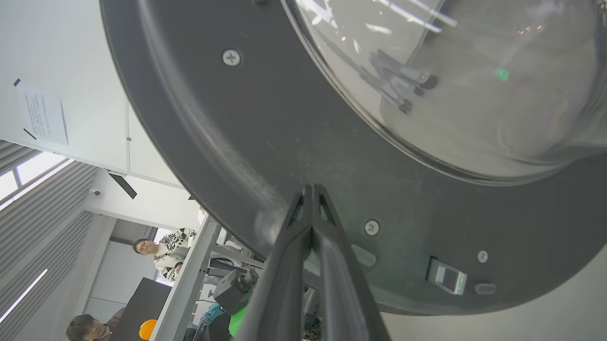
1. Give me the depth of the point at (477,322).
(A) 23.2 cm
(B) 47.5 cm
B
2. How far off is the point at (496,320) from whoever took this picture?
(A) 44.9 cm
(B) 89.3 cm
A
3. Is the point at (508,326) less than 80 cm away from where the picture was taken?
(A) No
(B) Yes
B
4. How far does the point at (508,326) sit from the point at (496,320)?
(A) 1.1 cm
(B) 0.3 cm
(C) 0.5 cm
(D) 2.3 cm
D
